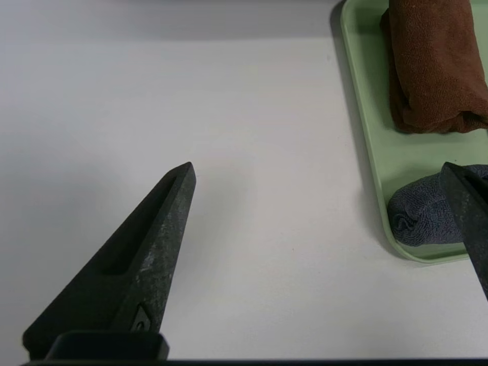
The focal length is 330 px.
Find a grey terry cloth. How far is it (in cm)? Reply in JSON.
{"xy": [423, 224], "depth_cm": 23.1}
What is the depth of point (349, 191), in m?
0.283
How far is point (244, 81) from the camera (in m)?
0.296
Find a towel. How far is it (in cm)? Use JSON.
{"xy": [440, 102], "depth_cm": 26.1}
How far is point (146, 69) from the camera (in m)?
0.284
